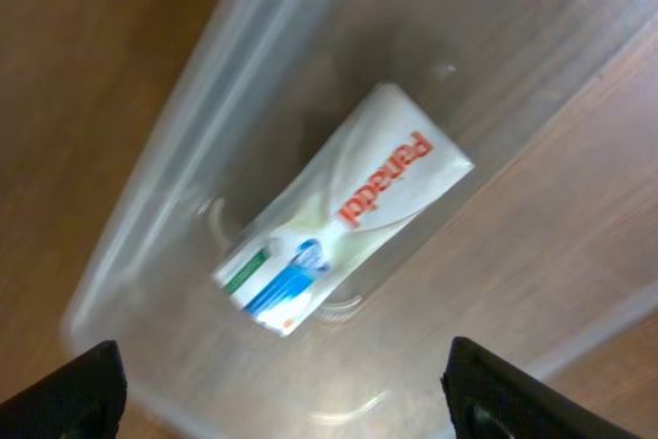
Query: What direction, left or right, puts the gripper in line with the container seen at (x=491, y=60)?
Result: right
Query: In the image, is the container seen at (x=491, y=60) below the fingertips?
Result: no
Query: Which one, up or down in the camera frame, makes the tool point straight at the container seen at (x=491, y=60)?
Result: up
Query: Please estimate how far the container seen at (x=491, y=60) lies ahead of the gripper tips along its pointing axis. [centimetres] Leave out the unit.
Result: 10.9
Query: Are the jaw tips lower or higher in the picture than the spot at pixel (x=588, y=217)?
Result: lower
